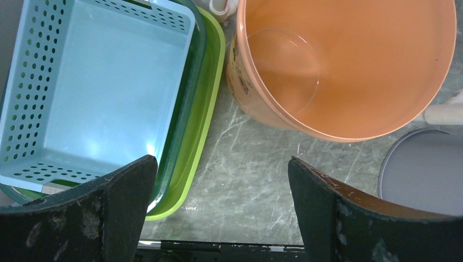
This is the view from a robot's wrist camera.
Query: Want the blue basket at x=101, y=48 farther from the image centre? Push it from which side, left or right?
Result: right
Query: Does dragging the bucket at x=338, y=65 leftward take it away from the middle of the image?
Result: no
